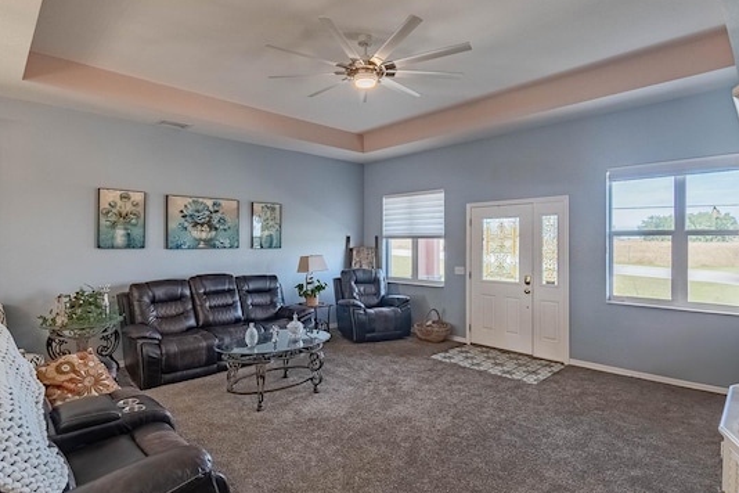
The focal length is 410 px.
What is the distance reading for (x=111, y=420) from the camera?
205 cm

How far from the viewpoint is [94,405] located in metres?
2.09

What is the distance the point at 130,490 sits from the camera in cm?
134

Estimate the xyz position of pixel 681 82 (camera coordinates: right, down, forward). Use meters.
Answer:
(2.87, -1.51, 4.02)

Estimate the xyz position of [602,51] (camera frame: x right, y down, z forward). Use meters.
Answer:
(2.16, -1.81, 4.00)

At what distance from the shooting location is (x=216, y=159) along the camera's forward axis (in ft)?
18.5

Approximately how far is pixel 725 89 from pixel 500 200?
247 centimetres

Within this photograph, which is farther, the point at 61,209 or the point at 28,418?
the point at 61,209

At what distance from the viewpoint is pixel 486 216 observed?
19.8ft

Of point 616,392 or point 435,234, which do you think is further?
point 435,234

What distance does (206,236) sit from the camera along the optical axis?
5534 mm

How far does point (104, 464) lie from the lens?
5.89 ft

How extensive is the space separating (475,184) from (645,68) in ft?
7.95

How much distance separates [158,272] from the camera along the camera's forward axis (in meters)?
5.10

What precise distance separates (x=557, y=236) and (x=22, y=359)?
5.42 metres

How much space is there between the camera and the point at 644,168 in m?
4.73

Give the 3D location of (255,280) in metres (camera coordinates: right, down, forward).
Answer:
(-1.63, 0.48, 5.67)

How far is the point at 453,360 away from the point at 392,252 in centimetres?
268

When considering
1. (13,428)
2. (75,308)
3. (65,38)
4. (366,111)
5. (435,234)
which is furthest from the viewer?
(435,234)

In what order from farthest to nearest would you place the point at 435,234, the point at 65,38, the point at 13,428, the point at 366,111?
1. the point at 435,234
2. the point at 366,111
3. the point at 65,38
4. the point at 13,428

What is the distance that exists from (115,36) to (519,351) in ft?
18.8

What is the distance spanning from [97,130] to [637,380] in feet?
22.0

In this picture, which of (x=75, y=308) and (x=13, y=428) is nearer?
(x=13, y=428)
